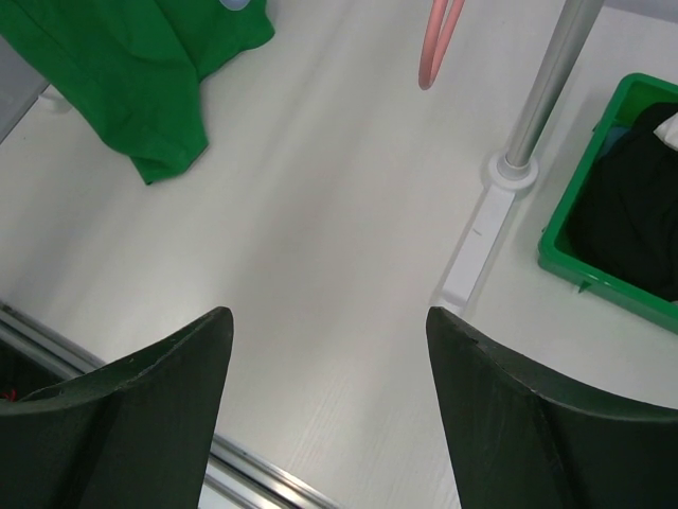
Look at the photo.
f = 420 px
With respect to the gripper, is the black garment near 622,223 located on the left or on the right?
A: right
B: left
A: right
